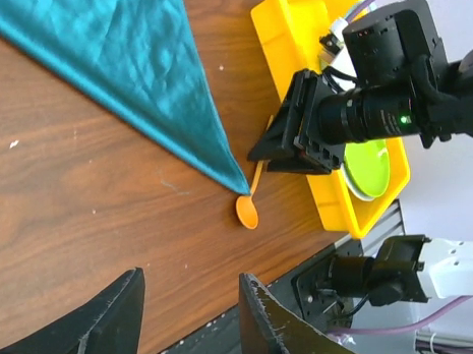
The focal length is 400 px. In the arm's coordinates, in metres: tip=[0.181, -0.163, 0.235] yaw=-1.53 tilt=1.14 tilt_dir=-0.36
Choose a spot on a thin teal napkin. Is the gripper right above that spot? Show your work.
Thin teal napkin: pixel (107, 25)
Spot straight below the gripper: (13, 273)
Gap right in the picture ≈ 0.067 m
Gap up in the picture ≈ 0.240 m
Picture right, in the arm's axes = (cos(yaw), sin(yaw)) = (cos(-1.53), sin(-1.53)) = (0.041, -0.999)
Picture up, in the arm's axes = (-sin(yaw), cos(yaw)) = (0.999, 0.041)
Move = gap right × picture right + gap up × picture up = 0.067 × (0.041, -0.999) + 0.240 × (0.999, 0.041) = (0.243, -0.057) m
New position = tip + move = (0.181, -0.163) + (0.243, -0.057) = (0.424, -0.220) m
Distance to move = √(0.243² + (-0.057)²) = 0.250 m
Lined up (within 0.02 m)? 0.250 ≥ 0.02, so no
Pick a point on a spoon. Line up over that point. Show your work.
Spoon: pixel (247, 213)
Spot straight below the gripper: (13, 273)
Gap right in the picture ≈ 0.268 m
Gap up in the picture ≈ 0.074 m
Picture right, in the arm's axes = (cos(yaw), sin(yaw)) = (cos(-1.53), sin(-1.53)) = (0.041, -0.999)
Picture up, in the arm's axes = (-sin(yaw), cos(yaw)) = (0.999, 0.041)
Move = gap right × picture right + gap up × picture up = 0.268 × (0.041, -0.999) + 0.074 × (0.999, 0.041) = (0.085, -0.265) m
New position = tip + move = (0.181, -0.163) + (0.085, -0.265) = (0.266, -0.428) m
Distance to move = √(0.085² + (-0.265)²) = 0.278 m
Lined up to begin with (within 0.02 m)? 0.278 ≥ 0.02, so no
